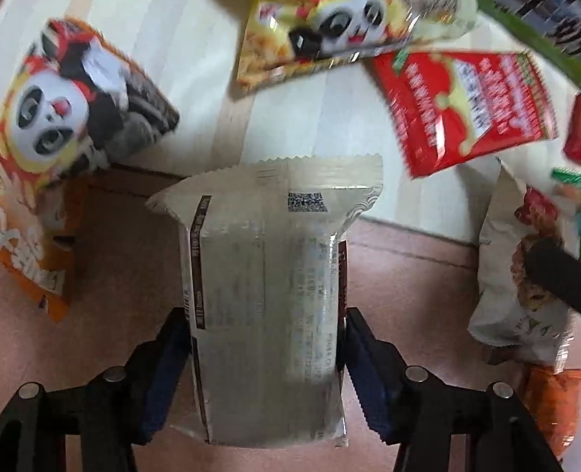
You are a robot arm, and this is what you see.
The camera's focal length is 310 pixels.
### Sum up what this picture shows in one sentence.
It is a close view of small, colourful wrapped packets scattered on a surface, with a pale one between two black gripper fingers.

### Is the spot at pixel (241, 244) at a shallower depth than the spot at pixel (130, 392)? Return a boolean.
False

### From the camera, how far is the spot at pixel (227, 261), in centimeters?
8.9 centimeters.

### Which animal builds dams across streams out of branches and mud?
The beaver

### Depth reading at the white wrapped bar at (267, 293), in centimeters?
9.0 centimeters.

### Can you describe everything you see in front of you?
A pale, translucent wrapped packet with crimped ends lies between the tips of my black gripper fingers. Around it are several other small packets in orange, yellow, red and silvery white wrappers. They rest on a surface that is pale at the top and brownish pink lower down.

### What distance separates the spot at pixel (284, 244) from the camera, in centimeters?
9.0 centimeters.

